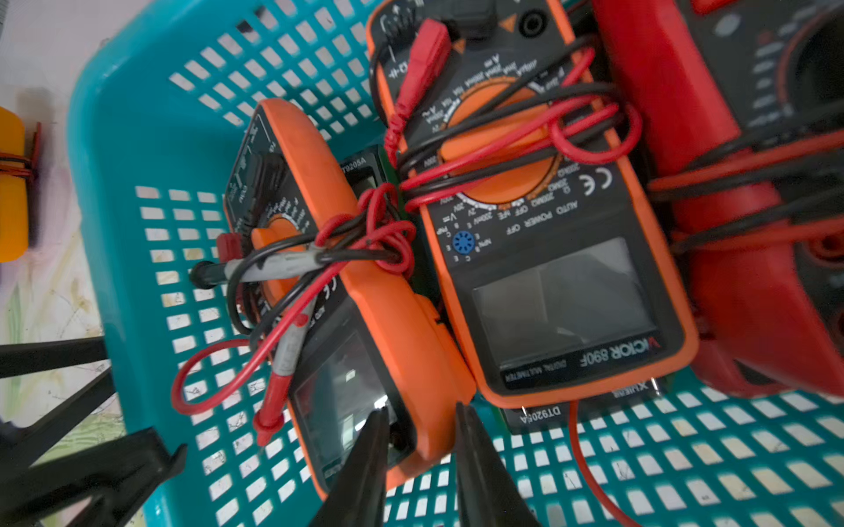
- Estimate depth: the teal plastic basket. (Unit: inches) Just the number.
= 6.0
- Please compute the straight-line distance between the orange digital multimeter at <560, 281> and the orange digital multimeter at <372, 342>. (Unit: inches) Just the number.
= 2.8
